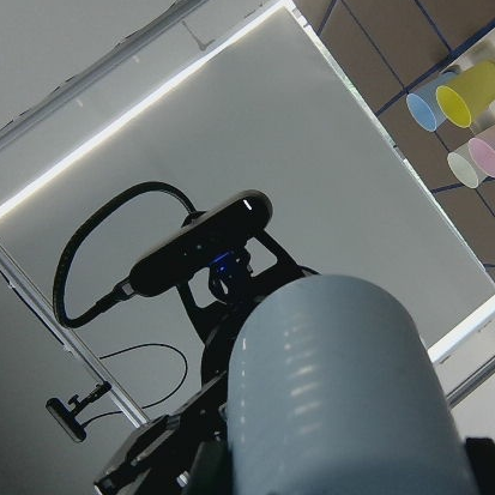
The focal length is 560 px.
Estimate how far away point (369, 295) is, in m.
0.166
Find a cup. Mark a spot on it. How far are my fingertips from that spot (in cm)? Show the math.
Where the fingertips would meet: at (346, 465), depth ≈ 16.0 cm
Cup: at (469, 94), depth ≈ 83.1 cm
Ahead = object depth - fingertip depth = 83.1 - 16.0 = 67.1 cm
Right of the fingertips ≈ 23.2 cm
Down from the fingertips ≈ -31.2 cm
Total distance = sqrt(ahead^2 + right^2 + down^2) = sqrt(67.1^2 + 23.2^2 + (-31.2)^2) = 77.6 cm
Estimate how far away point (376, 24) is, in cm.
107.9
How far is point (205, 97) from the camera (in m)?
2.499
